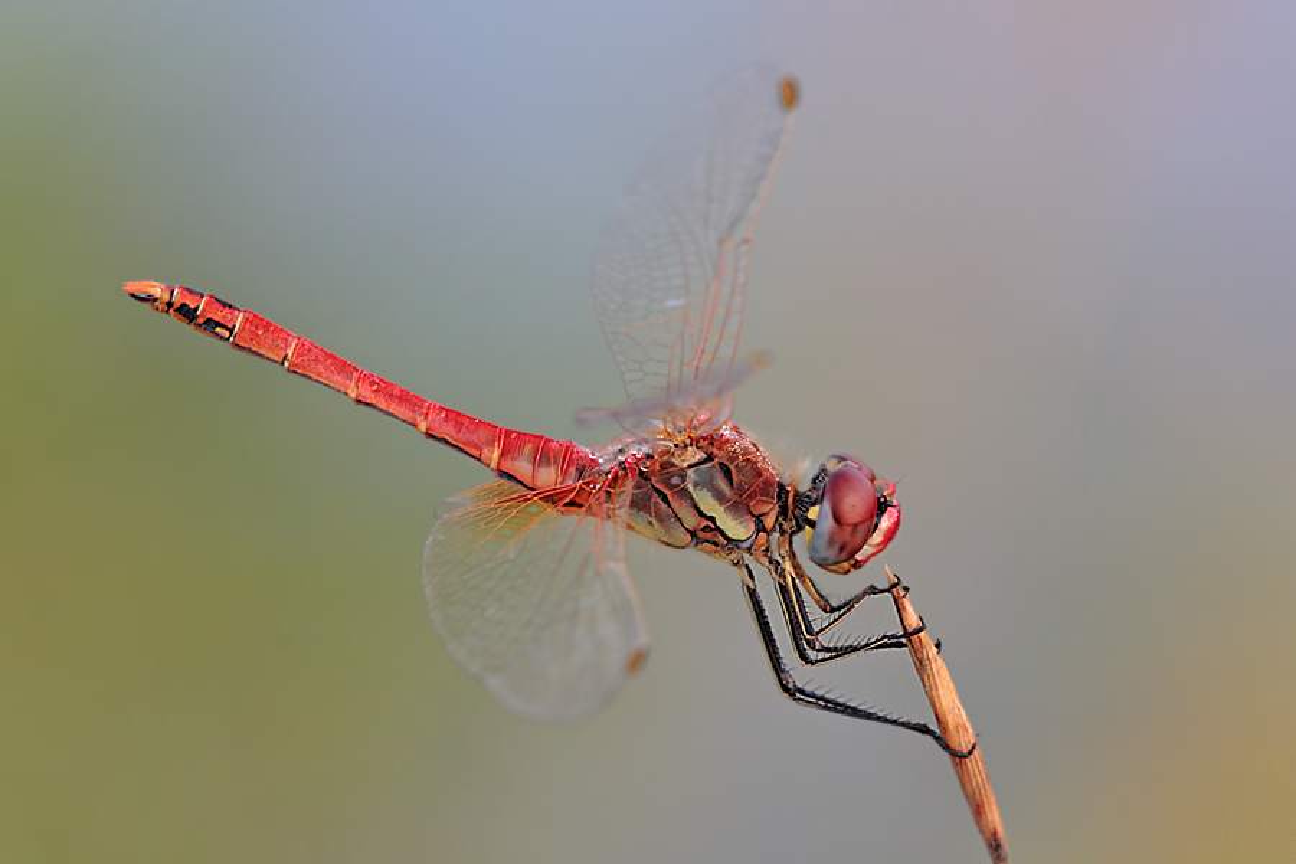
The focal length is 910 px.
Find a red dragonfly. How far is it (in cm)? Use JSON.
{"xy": [655, 474], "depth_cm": 4.4}
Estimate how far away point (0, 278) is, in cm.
6.3
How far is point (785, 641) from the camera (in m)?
0.044
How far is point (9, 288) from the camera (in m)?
0.063
